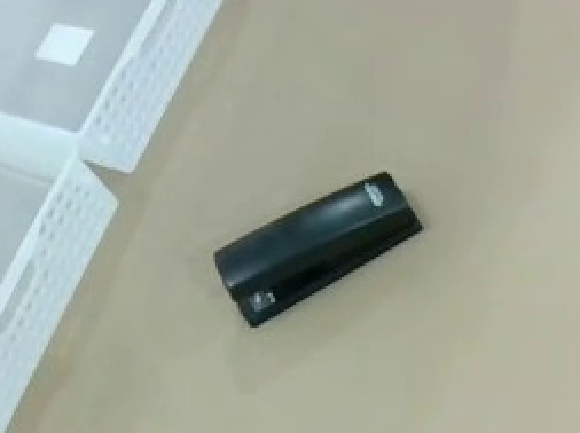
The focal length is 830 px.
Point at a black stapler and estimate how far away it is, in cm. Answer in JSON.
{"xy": [306, 250], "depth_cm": 45.7}
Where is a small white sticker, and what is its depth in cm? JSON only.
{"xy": [65, 44], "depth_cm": 68.1}
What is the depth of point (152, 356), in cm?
52.6
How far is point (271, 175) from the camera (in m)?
0.537
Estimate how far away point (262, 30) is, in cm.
58.7
